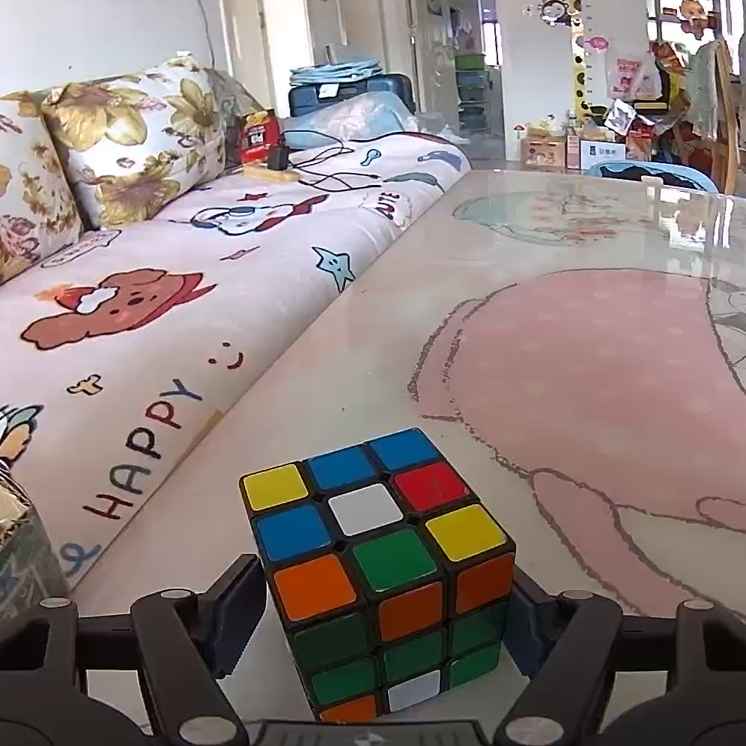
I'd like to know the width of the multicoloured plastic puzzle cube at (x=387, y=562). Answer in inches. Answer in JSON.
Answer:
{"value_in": 1.8}
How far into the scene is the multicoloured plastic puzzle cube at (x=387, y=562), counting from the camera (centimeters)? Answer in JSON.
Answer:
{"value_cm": 10.4}
